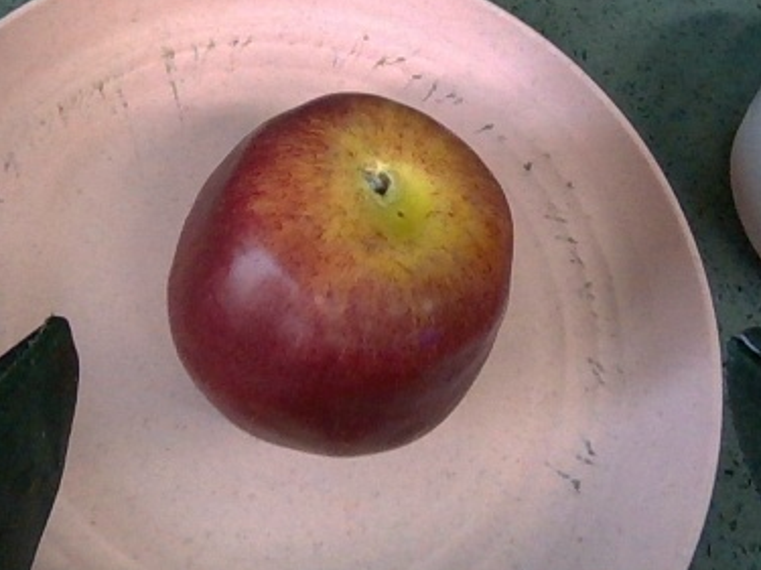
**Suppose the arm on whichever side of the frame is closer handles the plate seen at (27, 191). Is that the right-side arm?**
No

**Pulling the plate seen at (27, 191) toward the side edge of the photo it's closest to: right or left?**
Left

